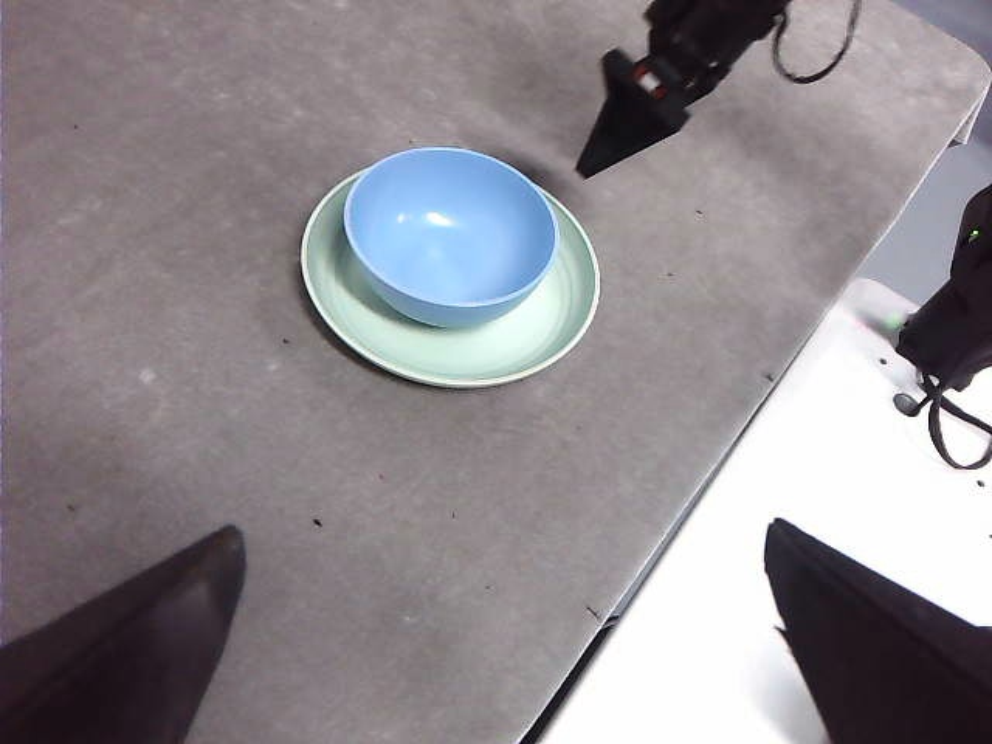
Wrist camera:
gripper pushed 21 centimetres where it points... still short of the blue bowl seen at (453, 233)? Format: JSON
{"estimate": true}
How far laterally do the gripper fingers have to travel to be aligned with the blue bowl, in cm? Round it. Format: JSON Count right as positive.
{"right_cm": -4}
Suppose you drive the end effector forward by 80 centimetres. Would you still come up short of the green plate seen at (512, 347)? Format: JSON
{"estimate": false}
